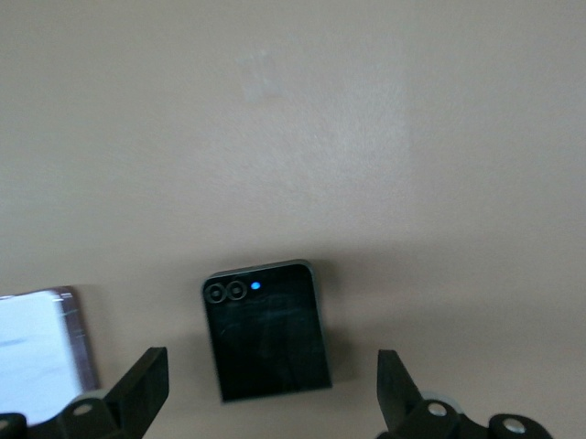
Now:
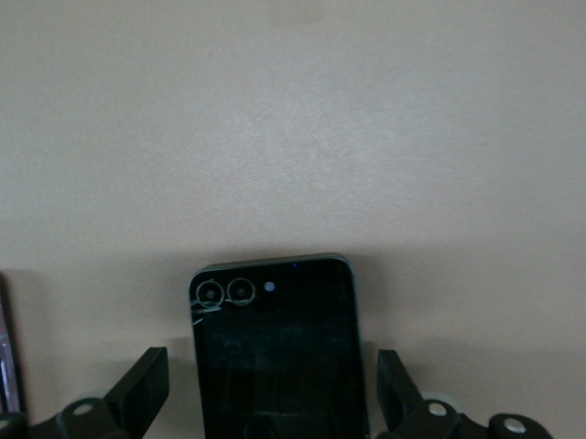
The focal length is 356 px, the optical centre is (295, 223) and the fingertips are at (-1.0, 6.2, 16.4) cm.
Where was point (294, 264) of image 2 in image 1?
[271, 270]
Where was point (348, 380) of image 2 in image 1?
[314, 345]
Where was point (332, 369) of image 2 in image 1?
[302, 338]
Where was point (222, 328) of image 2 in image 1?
[226, 314]
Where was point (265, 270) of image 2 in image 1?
[251, 274]
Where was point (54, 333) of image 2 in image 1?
[113, 327]
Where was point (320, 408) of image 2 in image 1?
[297, 365]
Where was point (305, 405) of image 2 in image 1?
[286, 363]
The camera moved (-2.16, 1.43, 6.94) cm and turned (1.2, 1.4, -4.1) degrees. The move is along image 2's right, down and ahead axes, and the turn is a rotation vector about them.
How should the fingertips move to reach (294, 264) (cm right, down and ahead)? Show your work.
In image 1: (271, 270)
Lens distortion: small
With the camera's turn undone = (271, 270) rotated by (-1.2, -1.4, 4.1) degrees = (259, 276)
Disparity in x = 259 - 294 = -35 px
Pixels from centre = 259 - 295 = -36 px
Depth = (focal length × move right - pixels from centre × move ahead) / disparity = (356 × (-2.16) - (-36) × 6.94) / (-35) = (-768.96 - (-249.84)) / (-35) = -519.12 / (-35) = 14.8 cm
Right of the camera = (x - centre x) × depth / focal length = (294 - 295) × 14.8 / 356 = 0.0 cm
Down from the camera = (y - centre y) × depth / focal length = (264 - 223) × 14.8 / 356 = 1.7 cm
From the fingertips = (right, down, depth) - fingertips = (0.0, 1.7, 14.8) - (-1.0, 6.2, 16.4) = (1.0, -4.5, -1.6) cm
Between the fingers? no
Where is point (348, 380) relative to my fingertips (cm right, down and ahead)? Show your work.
In image 1: (314, 345)
Lens distortion: small
With the camera's turn undone = (314, 345) rotated by (-1.2, -1.4, 4.1) degrees = (296, 354)
Disparity in x = 296 - 348 = -52 px
Pixels from centre = 296 - 295 = 1 px
Depth = (focal length × move right - pixels from centre × move ahead) / disparity = (356 × (-2.16) - 1 × 6.94) / (-52) = (-768.96 - 6.94) / (-52) = -775.9 / (-52) = 14.9 cm
Right of the camera = (x - centre x) × depth / focal length = (348 - 295) × 14.9 / 356 = 2.2 cm
Down from the camera = (y - centre y) × depth / focal length = (380 - 223) × 14.9 / 356 = 6.6 cm
From the fingertips = (right, down, depth) - fingertips = (2.2, 6.6, 14.9) - (-1.0, 6.2, 16.4) = (3.2, 0.4, -1.5) cm
Between the fingers? maybe
